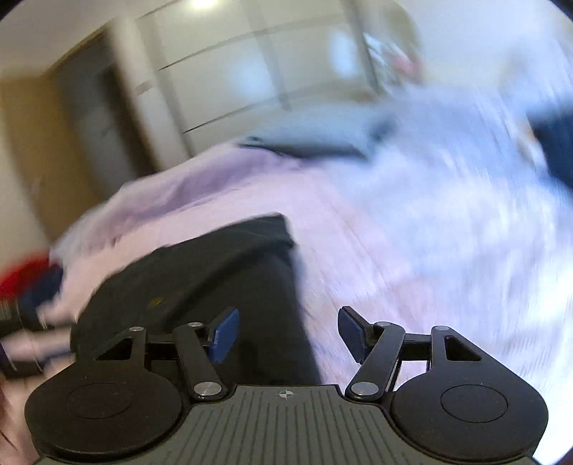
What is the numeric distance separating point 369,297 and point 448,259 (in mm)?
96

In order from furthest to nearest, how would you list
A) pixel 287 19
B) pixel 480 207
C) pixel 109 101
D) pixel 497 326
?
1. pixel 109 101
2. pixel 287 19
3. pixel 480 207
4. pixel 497 326

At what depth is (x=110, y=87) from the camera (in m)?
2.289

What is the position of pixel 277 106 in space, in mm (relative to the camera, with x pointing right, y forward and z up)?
(-60, 1962, 1155)

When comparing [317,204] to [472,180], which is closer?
[472,180]

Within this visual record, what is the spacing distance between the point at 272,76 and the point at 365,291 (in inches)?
84.30

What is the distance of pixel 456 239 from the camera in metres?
0.255

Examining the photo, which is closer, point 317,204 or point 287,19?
point 317,204

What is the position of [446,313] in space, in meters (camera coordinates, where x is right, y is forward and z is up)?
(0.134, 0.186, -0.055)

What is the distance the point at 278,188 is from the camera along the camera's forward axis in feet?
1.930

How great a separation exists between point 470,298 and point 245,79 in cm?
219.7

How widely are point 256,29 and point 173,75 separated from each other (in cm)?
76.9

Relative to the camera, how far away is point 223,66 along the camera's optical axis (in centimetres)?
173.5

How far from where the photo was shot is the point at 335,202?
1.497 feet

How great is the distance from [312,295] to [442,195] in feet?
0.785

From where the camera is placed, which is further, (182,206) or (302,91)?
(302,91)

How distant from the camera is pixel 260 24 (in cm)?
158.4

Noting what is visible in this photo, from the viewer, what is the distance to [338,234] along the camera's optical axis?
0.350 metres

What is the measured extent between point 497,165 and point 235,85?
2028mm

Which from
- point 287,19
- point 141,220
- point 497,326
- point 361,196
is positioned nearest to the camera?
point 497,326

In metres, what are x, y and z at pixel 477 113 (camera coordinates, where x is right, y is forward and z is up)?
(0.559, 0.551, 0.389)

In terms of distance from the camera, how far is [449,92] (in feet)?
2.449

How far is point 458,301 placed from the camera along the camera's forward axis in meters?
0.191
